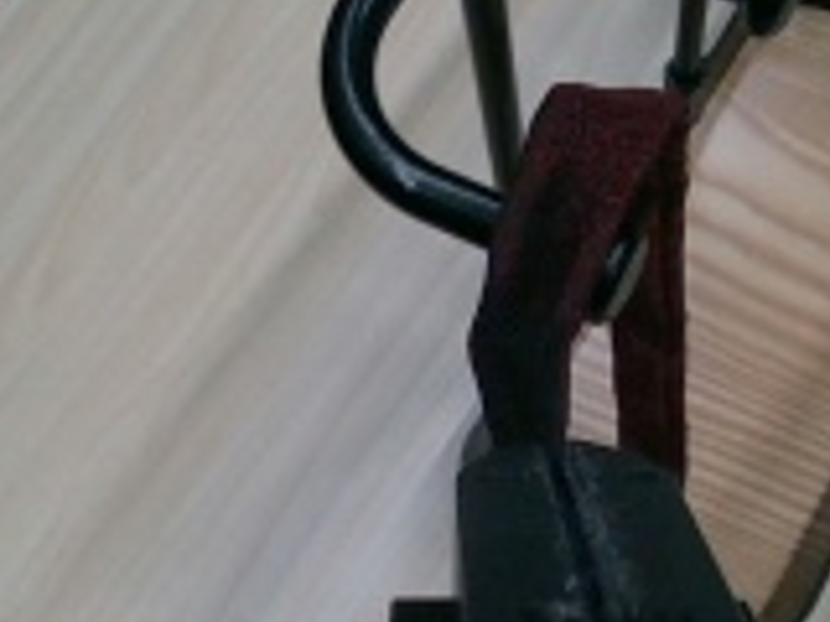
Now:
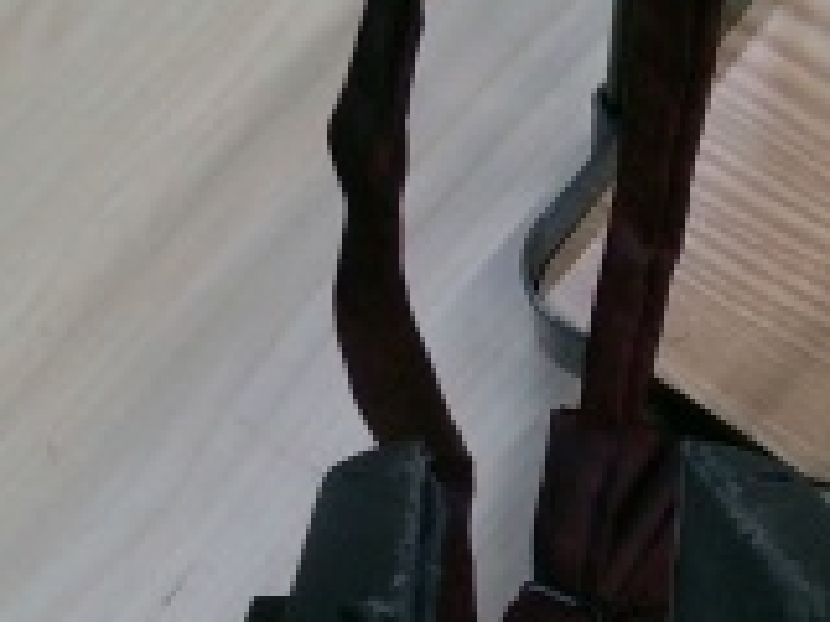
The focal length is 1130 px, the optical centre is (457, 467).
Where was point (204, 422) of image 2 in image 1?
out of view
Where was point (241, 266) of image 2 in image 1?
[225, 483]
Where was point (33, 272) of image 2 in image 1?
[46, 504]
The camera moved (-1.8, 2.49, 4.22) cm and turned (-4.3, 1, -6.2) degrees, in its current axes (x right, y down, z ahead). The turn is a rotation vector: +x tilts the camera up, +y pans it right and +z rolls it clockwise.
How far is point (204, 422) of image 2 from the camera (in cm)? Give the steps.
Same point in image 1: out of view, so can't triangulate
Estimated depth ≈ 29.2 cm
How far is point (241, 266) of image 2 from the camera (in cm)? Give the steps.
Same point in image 1: (225, 483)
Lens distortion: small
Without the rotation = (225, 483) rotated by (4.3, -1, 6.2) degrees = (208, 372)
Shift in y = 372 - 266 = 106 px
Pixels from centre = 372 - 467 = -95 px
Depth = (focal length × move down - pixels from centre × move ahead) / shift = (1130 × 2.49 - (-95) × 4.22) / 106 = (2813.7 - (-400.9)) / 106 = 3214.6 / 106 = 30.3 cm
